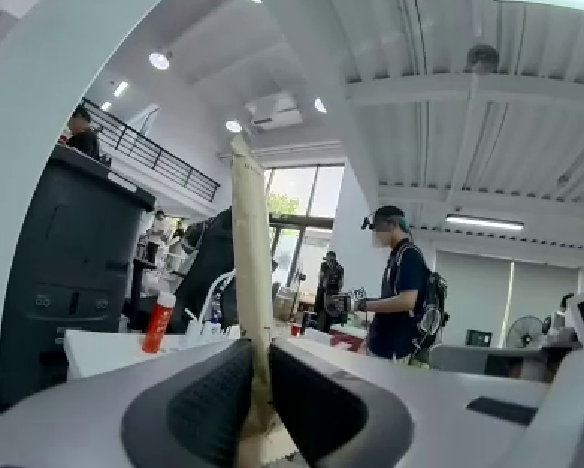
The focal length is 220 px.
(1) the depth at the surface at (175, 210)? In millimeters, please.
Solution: Approximately 5749 millimeters.
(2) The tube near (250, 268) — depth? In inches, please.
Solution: The camera is 4.2 inches from the tube near (250, 268).
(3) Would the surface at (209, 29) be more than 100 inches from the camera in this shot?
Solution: Yes.
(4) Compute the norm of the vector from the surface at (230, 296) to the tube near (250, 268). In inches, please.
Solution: The distance is about 62.2 inches.
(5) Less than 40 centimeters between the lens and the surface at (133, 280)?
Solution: No.
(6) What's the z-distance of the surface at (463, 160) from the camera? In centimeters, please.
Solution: The camera is 219.6 centimeters from the surface at (463, 160).
